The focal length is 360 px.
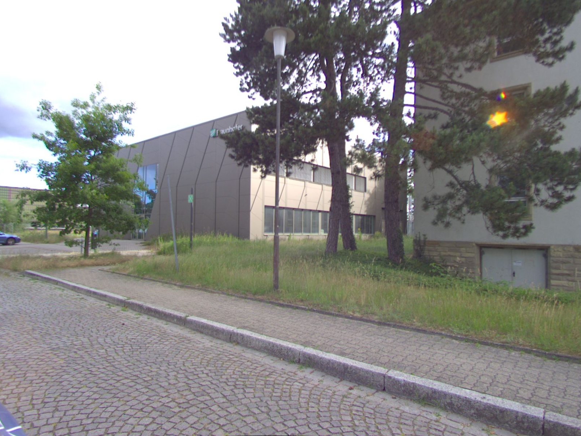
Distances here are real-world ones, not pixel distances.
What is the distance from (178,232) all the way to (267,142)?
19.8 metres

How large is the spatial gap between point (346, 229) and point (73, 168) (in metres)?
12.1

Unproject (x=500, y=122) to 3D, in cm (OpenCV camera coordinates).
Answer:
(598, -264, 1067)

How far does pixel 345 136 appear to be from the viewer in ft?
39.7

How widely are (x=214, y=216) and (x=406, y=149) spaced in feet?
71.6

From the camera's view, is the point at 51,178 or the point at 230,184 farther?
the point at 230,184

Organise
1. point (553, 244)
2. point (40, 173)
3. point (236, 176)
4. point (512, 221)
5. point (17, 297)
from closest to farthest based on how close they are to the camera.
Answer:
point (17, 297) → point (512, 221) → point (40, 173) → point (553, 244) → point (236, 176)

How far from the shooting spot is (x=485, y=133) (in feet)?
32.9

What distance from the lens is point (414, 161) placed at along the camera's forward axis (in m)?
9.18

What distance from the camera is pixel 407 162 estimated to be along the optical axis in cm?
902

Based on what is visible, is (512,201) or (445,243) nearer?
(512,201)

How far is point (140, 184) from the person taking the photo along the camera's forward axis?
48.4ft

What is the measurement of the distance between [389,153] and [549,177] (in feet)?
15.7

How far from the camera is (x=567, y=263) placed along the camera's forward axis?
48.9ft

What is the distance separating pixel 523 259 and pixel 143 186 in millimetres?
16649

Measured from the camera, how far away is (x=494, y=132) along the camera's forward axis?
381 inches

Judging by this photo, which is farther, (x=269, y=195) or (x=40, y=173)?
(x=269, y=195)

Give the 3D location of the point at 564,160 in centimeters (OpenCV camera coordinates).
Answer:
(766, -157, 1057)

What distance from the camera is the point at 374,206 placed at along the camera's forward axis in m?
42.3

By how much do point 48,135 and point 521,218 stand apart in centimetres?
1758

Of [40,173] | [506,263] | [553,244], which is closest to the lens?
[40,173]

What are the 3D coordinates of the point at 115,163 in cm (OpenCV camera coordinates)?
(-695, -212, 1406)

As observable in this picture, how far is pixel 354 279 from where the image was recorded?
9475mm
